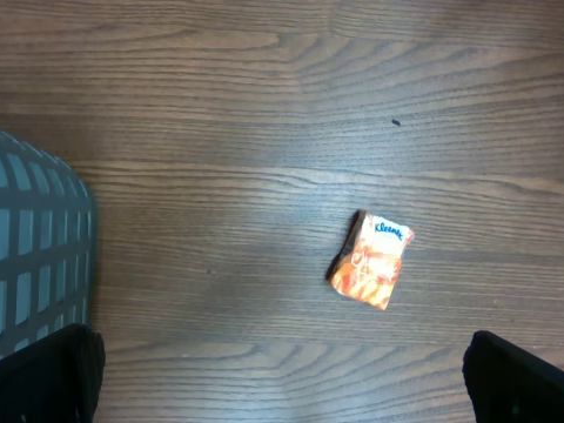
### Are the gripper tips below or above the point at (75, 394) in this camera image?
above

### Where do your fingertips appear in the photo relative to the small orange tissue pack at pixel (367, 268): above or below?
below

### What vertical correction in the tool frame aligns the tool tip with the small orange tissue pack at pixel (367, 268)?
down: 11.3 centimeters

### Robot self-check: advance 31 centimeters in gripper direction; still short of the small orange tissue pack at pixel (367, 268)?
no

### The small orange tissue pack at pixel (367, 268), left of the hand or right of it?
right

